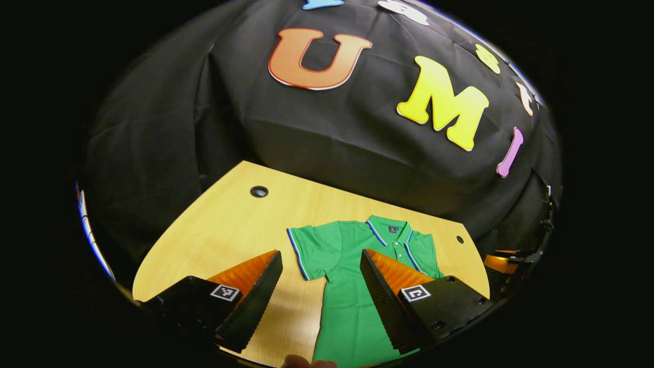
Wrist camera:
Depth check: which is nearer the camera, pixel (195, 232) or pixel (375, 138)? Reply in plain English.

Pixel (195, 232) is closest.

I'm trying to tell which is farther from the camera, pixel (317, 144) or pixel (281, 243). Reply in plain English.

Pixel (317, 144), by depth.

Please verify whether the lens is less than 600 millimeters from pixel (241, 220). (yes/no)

Yes

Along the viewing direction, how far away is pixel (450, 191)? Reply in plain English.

Its depth is about 536 millimeters.

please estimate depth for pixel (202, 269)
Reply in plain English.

That's 197 millimeters.

